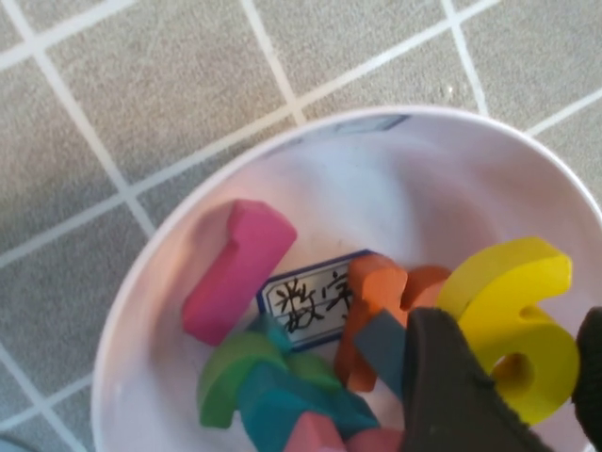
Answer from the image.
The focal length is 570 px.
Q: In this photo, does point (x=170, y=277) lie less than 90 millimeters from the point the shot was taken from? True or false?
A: False
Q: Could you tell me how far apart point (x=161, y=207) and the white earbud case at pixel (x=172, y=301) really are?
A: I can't tell, because I don't see any white earbud case.
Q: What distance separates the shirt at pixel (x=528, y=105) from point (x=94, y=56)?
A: This photo doesn't show any shirt.
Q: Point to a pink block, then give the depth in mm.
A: (x=235, y=267), 142 millimeters
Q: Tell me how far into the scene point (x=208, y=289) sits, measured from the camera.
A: 143 millimeters
